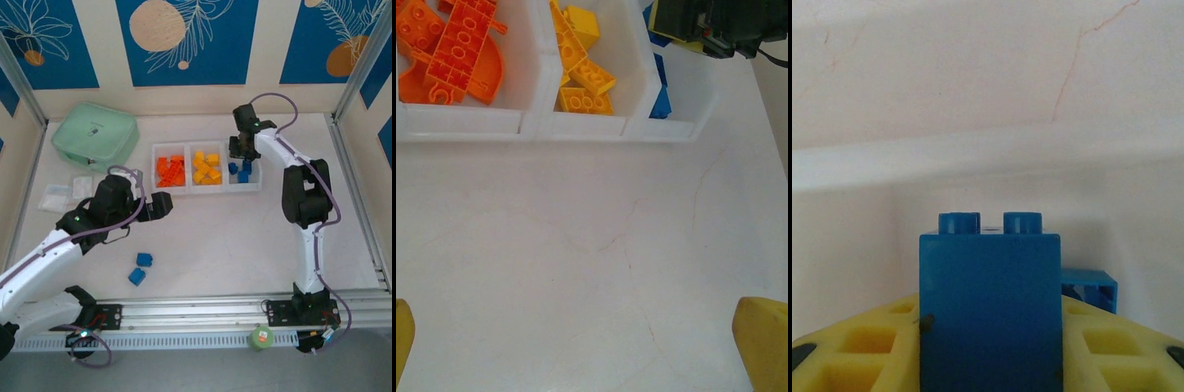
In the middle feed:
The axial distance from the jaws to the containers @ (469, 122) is 179 mm.
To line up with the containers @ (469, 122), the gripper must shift left.
